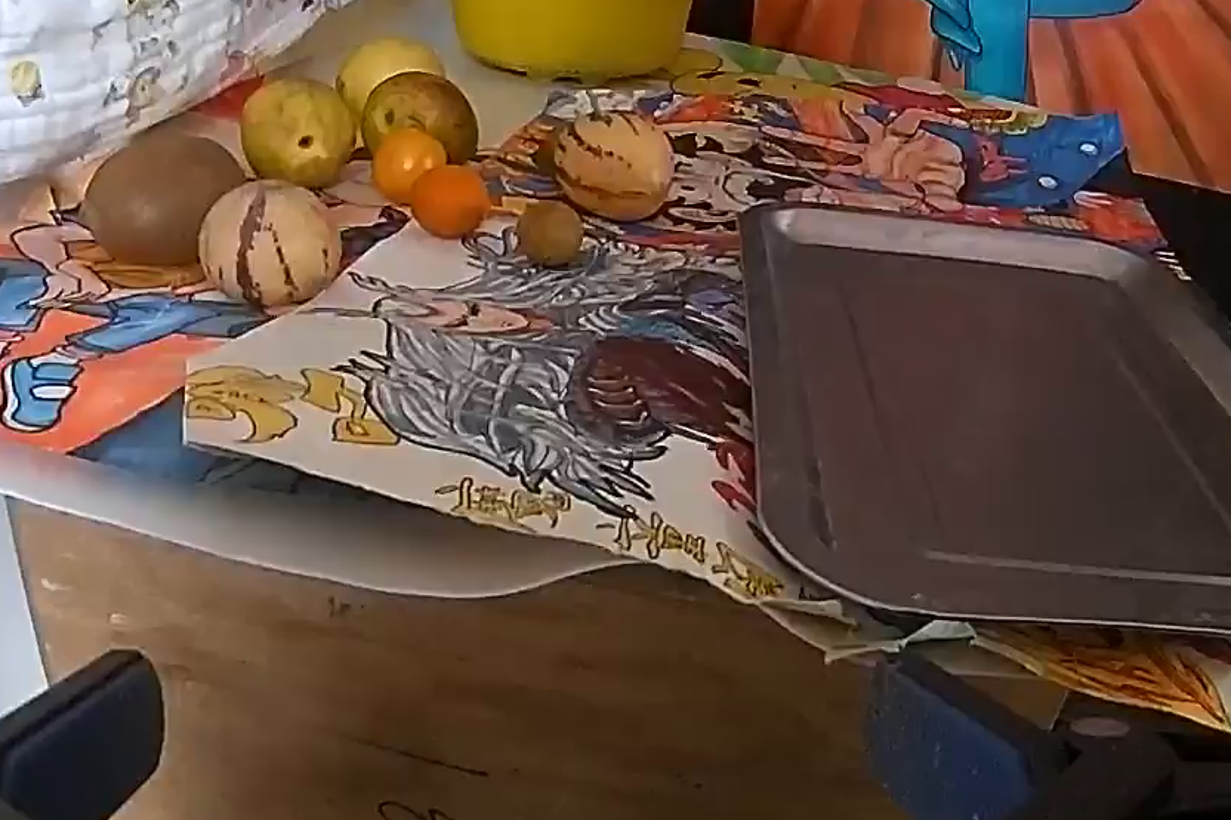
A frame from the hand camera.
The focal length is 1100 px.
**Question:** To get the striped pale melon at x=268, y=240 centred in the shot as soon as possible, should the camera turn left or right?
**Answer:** Left.

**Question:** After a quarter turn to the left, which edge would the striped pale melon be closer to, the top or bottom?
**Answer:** Bottom.

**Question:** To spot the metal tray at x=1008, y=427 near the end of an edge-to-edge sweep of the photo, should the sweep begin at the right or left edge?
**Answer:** Left.

